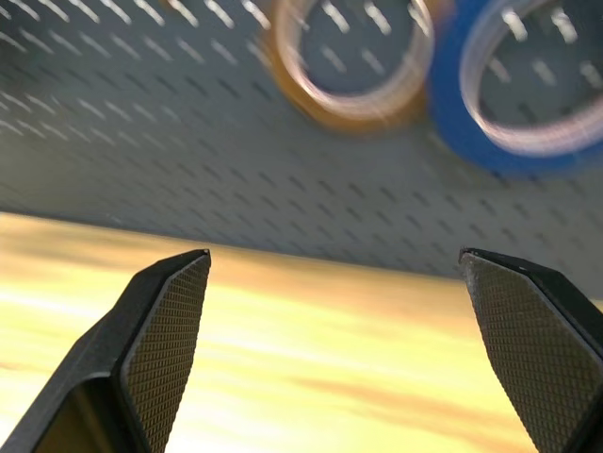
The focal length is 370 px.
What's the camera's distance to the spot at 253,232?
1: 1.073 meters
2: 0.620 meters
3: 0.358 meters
3

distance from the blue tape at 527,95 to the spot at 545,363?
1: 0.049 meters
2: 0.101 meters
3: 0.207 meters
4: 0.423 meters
3

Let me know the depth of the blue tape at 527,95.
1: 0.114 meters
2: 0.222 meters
2

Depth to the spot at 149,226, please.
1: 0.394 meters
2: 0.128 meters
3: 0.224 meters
1

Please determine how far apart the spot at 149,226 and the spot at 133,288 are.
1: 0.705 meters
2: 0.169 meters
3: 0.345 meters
3

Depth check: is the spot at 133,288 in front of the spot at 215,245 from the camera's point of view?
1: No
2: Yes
2

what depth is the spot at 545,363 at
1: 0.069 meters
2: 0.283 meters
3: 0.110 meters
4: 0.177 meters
1

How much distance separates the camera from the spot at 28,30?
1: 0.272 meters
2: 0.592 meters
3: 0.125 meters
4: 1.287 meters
1

